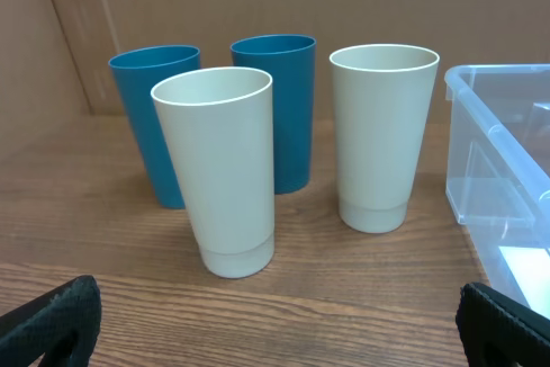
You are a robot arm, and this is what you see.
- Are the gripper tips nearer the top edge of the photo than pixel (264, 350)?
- Yes.
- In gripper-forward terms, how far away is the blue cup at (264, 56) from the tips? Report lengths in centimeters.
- About 28.6 cm.
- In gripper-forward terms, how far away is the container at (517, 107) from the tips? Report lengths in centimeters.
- About 29.2 cm.
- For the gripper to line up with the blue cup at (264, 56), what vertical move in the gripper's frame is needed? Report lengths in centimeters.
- 1.2 cm up.
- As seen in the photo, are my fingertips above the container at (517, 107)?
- No.
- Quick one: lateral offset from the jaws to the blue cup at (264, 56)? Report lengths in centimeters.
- 1.7 cm to the left.
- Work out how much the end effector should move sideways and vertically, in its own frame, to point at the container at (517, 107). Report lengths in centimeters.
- 24.3 cm to the right, 3.8 cm down.
